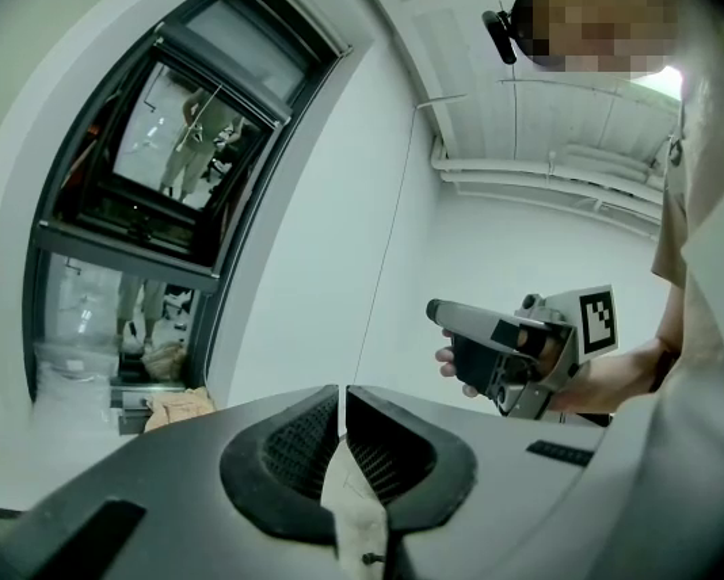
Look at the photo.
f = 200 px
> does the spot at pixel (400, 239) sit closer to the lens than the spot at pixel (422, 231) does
Yes
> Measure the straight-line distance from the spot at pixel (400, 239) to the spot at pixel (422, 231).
About 447 mm apart.
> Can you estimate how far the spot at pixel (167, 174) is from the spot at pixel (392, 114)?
approx 1292 mm
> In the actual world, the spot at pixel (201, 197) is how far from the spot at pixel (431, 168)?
Estimated: 1822 mm.
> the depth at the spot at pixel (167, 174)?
It's roughly 672 mm from the lens.
